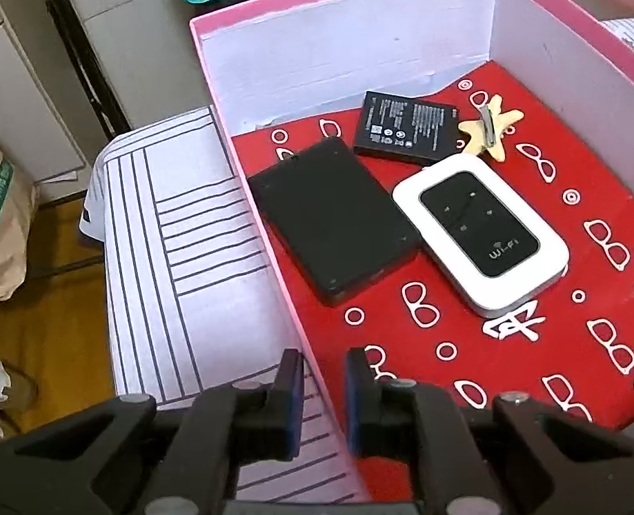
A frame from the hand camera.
(1) Give an estimate of the distance between the spot at pixel (x=250, y=23) and the spot at pixel (x=41, y=119). (Unit: centimetres)
Solution: 100.2
(2) please estimate depth for the spot at pixel (x=41, y=119)
(Unit: centimetres)
Solution: 105.5
(3) What distance separates the spot at pixel (x=158, y=342) from the camera in centimetres?
Solution: 27.9
(4) Which sits in front relative to the camera, the spot at pixel (x=99, y=468) or the spot at pixel (x=250, y=23)?
Solution: spot at pixel (x=99, y=468)
(5) How far away does the spot at pixel (x=70, y=85) sit from the point where this was shot in centimetres?
Solution: 110.1
